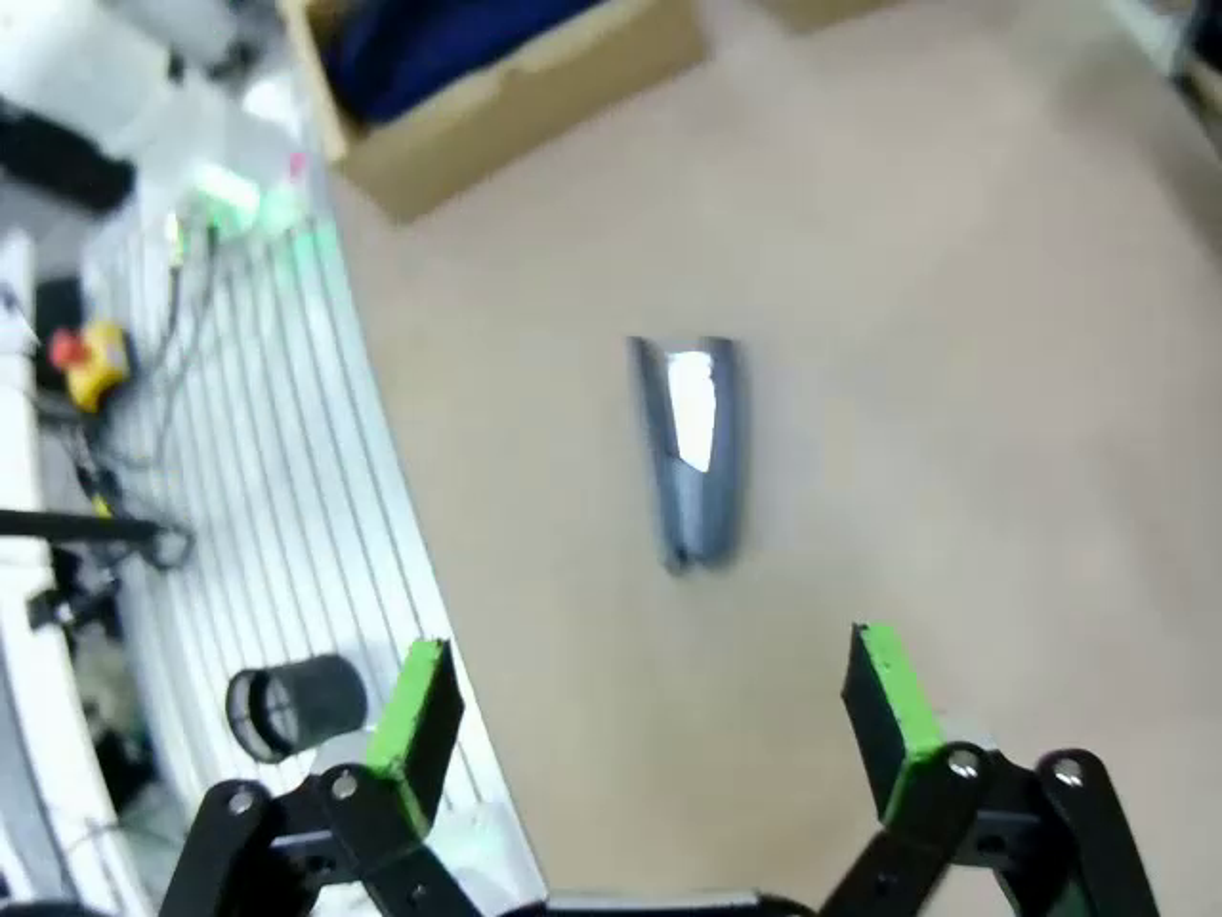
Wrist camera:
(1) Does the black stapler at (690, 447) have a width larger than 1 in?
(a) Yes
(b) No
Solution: (a) Yes
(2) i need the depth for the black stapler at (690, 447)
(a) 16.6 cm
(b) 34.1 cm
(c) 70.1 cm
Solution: (b) 34.1 cm
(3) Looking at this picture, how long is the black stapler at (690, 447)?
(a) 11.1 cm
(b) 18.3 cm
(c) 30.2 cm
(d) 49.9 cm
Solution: (a) 11.1 cm
